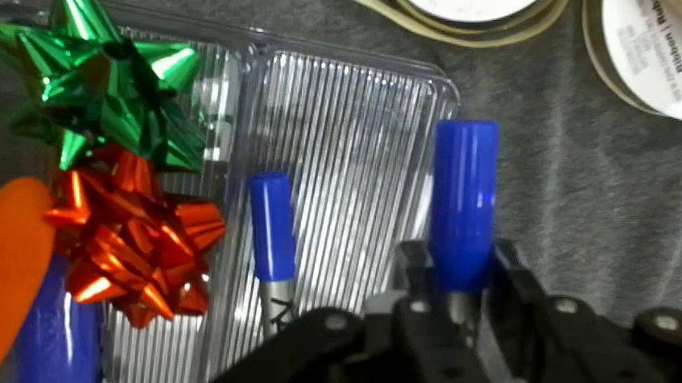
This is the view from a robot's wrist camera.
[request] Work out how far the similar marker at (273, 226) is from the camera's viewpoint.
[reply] ~24.0 centimetres
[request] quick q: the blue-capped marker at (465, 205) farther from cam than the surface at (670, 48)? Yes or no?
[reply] No
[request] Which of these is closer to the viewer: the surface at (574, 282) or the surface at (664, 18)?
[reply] The surface at (664, 18)
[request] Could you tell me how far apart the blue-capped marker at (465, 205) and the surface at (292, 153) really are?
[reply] ~10.1 centimetres
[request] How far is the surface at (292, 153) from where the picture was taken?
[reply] ~24.5 centimetres
